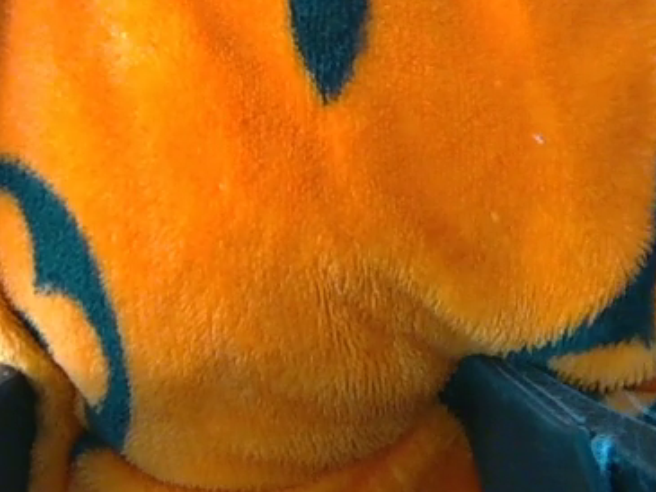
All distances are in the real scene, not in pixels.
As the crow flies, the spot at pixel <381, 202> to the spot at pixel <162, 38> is 4.6cm.
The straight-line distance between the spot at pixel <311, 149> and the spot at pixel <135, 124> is 3.0cm.
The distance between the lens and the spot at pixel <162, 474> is 12.5cm.
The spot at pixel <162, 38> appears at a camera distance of 11.9cm.
